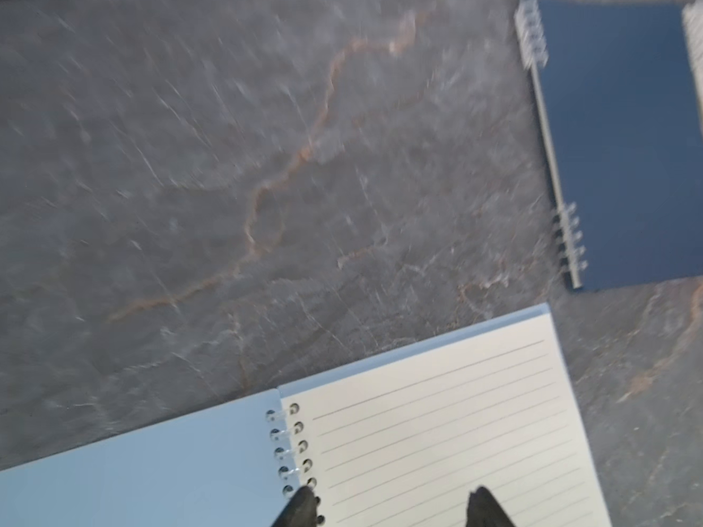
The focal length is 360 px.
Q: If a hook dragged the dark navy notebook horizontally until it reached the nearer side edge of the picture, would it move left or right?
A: Right
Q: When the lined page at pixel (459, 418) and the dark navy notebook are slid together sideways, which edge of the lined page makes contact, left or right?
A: Right
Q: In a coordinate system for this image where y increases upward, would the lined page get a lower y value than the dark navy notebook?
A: Yes
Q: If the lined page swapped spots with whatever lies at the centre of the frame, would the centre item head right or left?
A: Right
